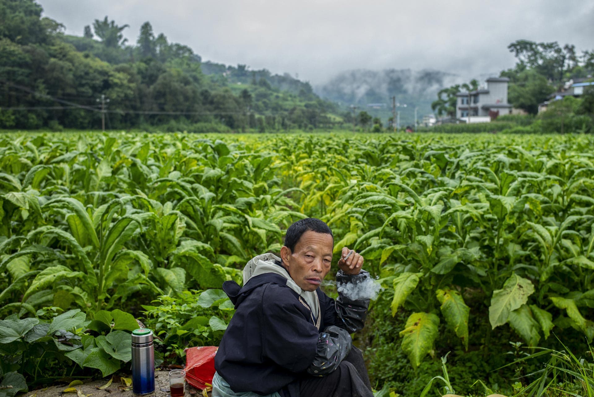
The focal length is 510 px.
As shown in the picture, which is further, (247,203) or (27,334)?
(247,203)

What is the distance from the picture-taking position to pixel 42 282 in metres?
3.35

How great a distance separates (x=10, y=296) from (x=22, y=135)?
1293cm

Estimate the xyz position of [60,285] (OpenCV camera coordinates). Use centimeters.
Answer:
(-172, 63, 376)

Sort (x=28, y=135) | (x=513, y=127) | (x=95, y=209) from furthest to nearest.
(x=513, y=127), (x=28, y=135), (x=95, y=209)

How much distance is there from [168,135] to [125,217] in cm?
1520

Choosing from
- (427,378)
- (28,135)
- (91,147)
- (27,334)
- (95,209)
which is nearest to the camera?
(27,334)

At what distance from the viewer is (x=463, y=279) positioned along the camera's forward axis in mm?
4035

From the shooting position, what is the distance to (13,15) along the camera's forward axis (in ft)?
236

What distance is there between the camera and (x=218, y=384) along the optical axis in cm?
222

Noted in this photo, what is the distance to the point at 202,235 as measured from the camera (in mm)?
4812

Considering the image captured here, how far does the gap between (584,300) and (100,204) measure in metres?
4.44

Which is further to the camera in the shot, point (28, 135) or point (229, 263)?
point (28, 135)

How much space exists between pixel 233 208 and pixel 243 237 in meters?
0.51

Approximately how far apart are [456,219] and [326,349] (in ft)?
8.08

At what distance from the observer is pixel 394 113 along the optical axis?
57.2 meters

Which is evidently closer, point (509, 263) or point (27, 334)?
point (27, 334)

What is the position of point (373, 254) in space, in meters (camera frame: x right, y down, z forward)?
(0.59, 0.43, 3.96)

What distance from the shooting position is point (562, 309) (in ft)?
12.7

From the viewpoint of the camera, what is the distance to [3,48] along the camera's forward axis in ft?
195

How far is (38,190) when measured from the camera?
5.61 metres

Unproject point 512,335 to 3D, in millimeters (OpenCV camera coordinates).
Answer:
(1736, 1106, 4152)

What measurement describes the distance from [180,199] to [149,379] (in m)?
2.87
